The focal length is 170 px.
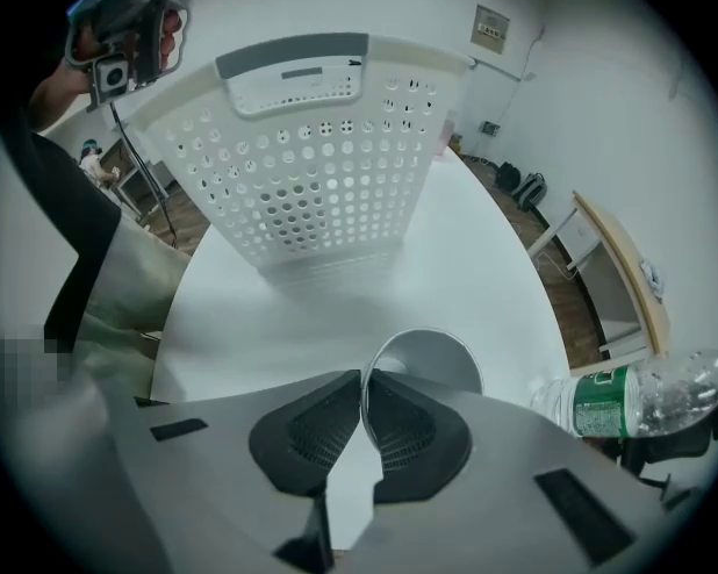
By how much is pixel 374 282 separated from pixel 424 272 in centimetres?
6.9

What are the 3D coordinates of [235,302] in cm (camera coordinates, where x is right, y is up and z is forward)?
(-16.9, -2.2, 21.3)

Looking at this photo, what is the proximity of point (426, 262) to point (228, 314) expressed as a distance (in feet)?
0.919

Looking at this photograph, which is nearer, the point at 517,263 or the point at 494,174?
the point at 517,263

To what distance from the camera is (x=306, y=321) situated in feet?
0.659

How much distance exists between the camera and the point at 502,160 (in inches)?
71.00

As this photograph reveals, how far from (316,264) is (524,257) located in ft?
1.145

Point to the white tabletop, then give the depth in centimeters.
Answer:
(456, 255), 23.7 centimeters

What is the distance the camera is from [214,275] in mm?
231

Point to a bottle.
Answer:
(630,400)

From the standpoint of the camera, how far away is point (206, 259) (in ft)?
0.807

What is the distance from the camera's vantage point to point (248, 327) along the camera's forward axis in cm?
19.8

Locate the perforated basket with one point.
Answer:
(306, 151)

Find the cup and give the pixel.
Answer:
(438,358)

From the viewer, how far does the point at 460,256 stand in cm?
23.6

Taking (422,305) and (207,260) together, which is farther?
(207,260)

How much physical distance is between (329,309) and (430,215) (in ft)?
0.748

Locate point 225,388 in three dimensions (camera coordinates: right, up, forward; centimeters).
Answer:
(-16.1, -12.2, 16.6)

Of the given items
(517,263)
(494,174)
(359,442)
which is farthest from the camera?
(494,174)

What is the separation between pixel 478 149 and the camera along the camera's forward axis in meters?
1.963

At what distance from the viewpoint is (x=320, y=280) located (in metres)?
0.222
